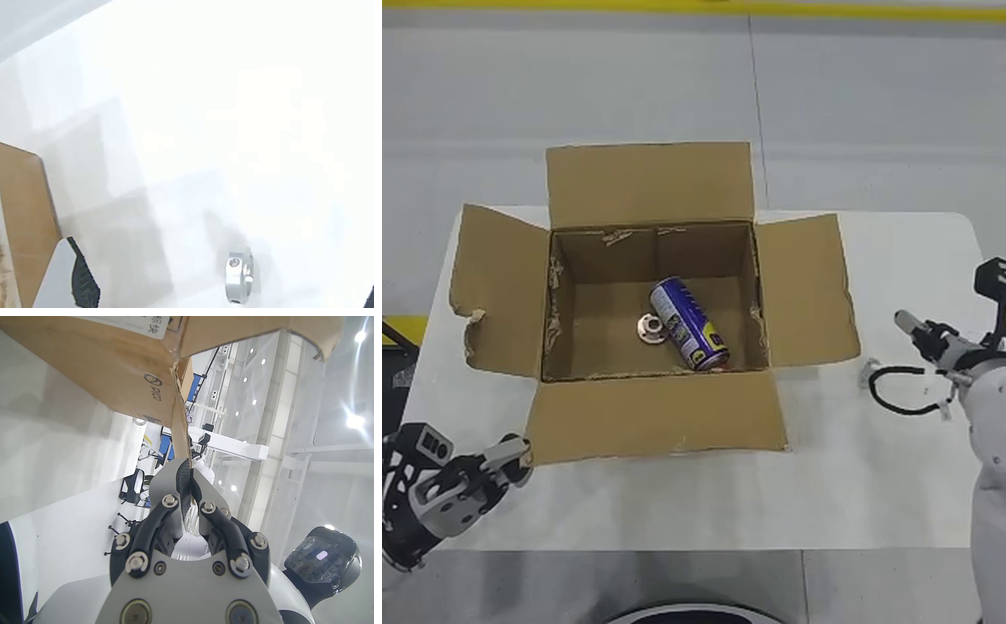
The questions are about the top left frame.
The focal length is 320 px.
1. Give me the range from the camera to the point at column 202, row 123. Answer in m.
0.338 m
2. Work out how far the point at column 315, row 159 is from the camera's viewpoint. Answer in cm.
28.4 cm
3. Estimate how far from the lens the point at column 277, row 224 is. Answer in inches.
11.2 in
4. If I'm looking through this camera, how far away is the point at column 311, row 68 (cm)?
30.6 cm
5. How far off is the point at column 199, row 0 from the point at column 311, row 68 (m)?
0.148 m
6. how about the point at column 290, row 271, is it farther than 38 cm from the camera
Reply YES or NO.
NO
